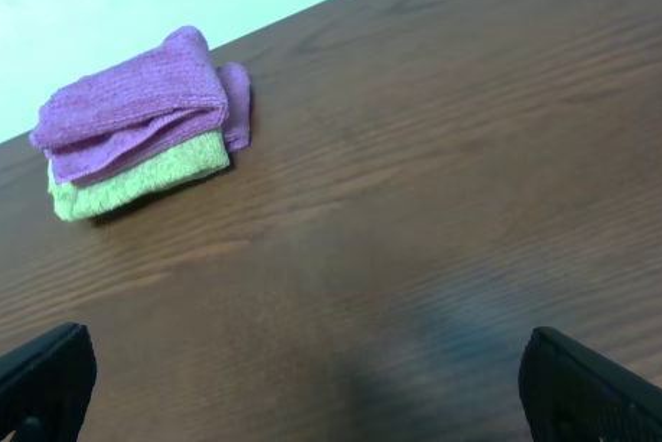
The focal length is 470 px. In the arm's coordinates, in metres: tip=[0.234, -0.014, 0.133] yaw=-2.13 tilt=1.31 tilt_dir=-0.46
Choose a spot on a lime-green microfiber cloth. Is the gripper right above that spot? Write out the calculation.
Lime-green microfiber cloth: pixel (193, 159)
Going straight down, the gripper lands: below the image
Gap right in the image ≈ -0.132 m
Gap up in the image ≈ 0.243 m
Image right, in the arm's axes = (cos(yaw), sin(yaw)) = (cos(-2.13), sin(-2.13)) = (-0.531, -0.848)
Image up, in the arm's axes = (-sin(yaw), cos(yaw)) = (0.848, -0.531)
Move = gap right × image right + gap up × image up = -0.132 × (-0.531, -0.848) + 0.243 × (0.848, -0.531) = (0.276, -0.017) m
Target = tip + move = (0.234, -0.014) + (0.276, -0.017) = (0.510, -0.031) m
Length of the move = √(0.276² + (-0.017)²) = 0.277 m
Lined up (within 0.02 m)? 0.277 ≥ 0.02, so no
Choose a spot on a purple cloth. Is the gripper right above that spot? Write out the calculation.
Purple cloth: pixel (140, 107)
Going straight down, the gripper lands: below the image
Gap right in the image ≈ -0.152 m
Gap up in the image ≈ 0.252 m
Image right, in the arm's axes = (cos(yaw), sin(yaw)) = (cos(-2.13), sin(-2.13)) = (-0.531, -0.848)
Image up, in the arm's axes = (-sin(yaw), cos(yaw)) = (0.848, -0.531)
Move = gap right × image right + gap up × image up = -0.152 × (-0.531, -0.848) + 0.252 × (0.848, -0.531) = (0.294, -0.005) m
Target = tip + move = (0.234, -0.014) + (0.294, -0.005) = (0.528, -0.019) m
Length of the move = √(0.294² + (-0.005)²) = 0.294 m
Lined up (within 0.02 m)? 0.294 ≥ 0.02, so no
